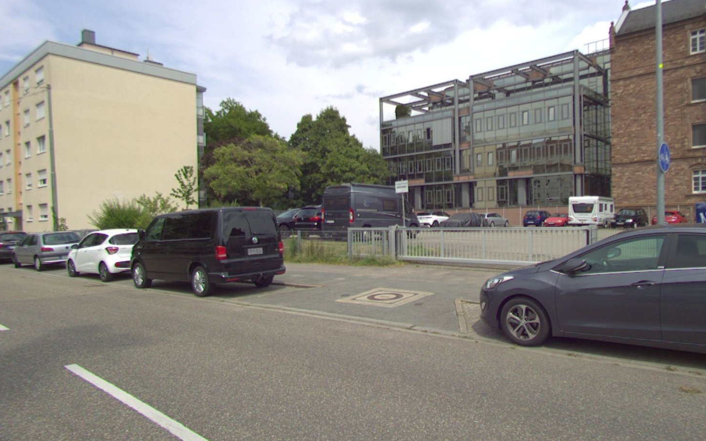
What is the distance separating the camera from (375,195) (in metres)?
21.9

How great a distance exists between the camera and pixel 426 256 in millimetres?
14277

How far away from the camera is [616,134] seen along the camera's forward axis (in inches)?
1703

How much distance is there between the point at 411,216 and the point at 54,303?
664 inches

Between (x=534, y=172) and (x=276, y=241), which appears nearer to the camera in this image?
(x=276, y=241)

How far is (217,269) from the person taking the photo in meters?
10.2

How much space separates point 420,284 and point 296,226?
838 cm

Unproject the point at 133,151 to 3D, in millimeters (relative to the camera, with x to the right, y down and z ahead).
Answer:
(-19658, -6067, 44570)

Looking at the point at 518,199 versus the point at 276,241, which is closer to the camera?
the point at 276,241

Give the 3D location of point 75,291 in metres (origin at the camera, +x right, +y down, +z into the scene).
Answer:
(-6.33, 1.58, 11.43)

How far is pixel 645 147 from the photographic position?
41.6 m

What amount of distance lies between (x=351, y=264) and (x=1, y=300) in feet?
26.3

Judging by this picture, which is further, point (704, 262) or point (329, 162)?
point (329, 162)

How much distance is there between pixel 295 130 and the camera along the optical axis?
6151 cm

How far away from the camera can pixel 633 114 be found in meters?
42.2

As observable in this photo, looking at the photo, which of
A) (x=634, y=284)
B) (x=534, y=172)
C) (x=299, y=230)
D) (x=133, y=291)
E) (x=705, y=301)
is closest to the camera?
(x=705, y=301)

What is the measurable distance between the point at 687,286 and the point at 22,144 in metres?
53.0

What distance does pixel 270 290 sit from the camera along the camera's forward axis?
10.4 metres

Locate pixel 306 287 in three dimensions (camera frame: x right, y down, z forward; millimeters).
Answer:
(-991, 1395, 10399)

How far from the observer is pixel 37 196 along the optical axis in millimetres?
42617

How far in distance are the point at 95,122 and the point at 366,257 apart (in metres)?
36.5

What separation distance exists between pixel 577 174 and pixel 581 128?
14.4 feet

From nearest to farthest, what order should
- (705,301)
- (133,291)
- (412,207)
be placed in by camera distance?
(705,301), (133,291), (412,207)
